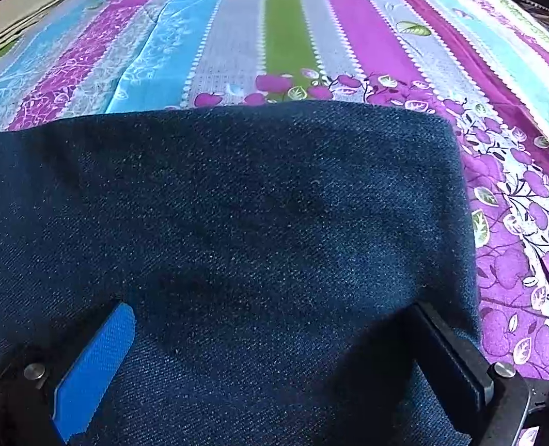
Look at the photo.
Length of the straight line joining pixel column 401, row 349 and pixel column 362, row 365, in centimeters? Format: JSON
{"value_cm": 1.6}
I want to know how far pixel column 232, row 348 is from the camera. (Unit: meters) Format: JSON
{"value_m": 0.106}
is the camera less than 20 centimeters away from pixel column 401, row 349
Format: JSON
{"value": true}
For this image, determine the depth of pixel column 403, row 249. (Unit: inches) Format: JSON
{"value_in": 4.8}
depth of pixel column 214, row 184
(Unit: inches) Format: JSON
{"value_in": 5.1}
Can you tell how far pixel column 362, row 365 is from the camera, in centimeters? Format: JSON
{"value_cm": 10.4}
